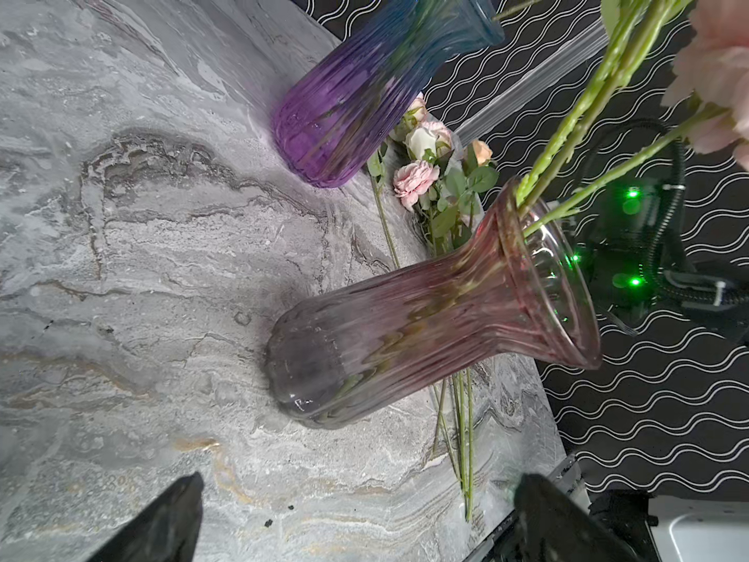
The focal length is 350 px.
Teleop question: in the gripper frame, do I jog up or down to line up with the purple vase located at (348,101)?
up
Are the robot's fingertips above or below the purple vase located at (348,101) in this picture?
below
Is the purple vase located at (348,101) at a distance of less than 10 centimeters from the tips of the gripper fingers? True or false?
false
